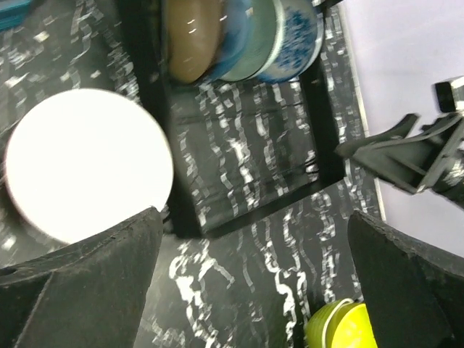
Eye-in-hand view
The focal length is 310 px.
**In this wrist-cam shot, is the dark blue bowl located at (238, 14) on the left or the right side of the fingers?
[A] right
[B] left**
[B] left

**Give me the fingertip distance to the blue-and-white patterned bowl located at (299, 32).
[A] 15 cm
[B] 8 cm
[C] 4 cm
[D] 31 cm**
[D] 31 cm

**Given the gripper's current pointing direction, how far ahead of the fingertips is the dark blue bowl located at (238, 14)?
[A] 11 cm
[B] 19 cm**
[B] 19 cm

